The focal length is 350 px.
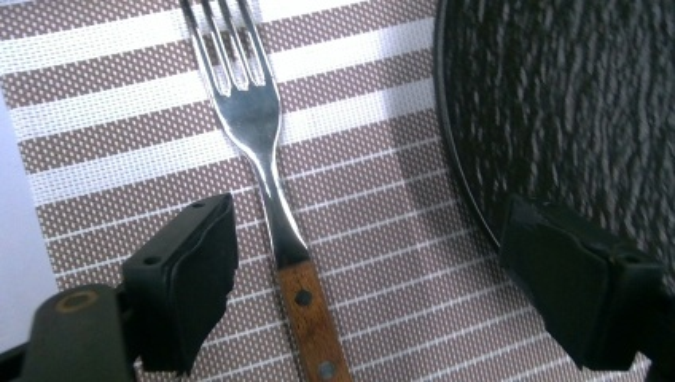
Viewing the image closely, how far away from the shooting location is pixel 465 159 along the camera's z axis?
0.367 feet

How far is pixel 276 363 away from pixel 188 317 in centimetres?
7.1

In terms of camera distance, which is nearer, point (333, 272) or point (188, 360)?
point (188, 360)

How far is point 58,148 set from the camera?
0.118m

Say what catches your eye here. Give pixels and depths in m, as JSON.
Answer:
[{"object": "fork", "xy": [268, 136], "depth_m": 0.124}]

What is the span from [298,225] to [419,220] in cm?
4.6

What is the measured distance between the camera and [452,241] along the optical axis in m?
0.135

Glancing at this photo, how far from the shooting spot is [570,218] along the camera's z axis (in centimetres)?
7.8

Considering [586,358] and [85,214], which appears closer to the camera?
[586,358]

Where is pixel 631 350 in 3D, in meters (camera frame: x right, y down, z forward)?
(0.056, 0.030, 0.065)

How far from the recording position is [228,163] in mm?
125

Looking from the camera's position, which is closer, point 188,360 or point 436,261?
point 188,360

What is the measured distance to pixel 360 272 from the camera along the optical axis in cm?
13.0

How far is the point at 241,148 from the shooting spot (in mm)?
125

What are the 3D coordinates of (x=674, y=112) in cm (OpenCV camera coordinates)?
(13.3, -3.1, 13.6)

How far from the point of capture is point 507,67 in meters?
0.122

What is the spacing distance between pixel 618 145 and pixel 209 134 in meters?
0.155

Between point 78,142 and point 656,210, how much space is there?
0.712 feet
